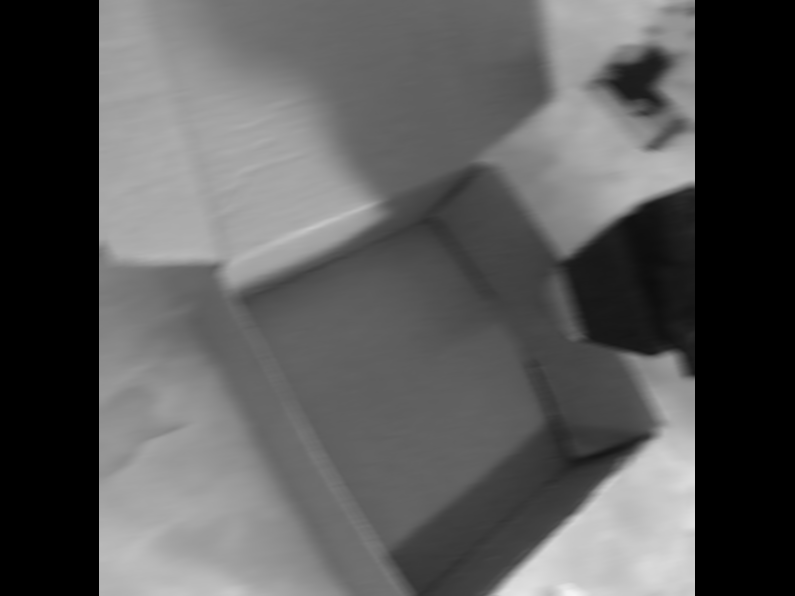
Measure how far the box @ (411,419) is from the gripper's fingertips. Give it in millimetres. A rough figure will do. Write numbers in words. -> two hundred twenty-six millimetres
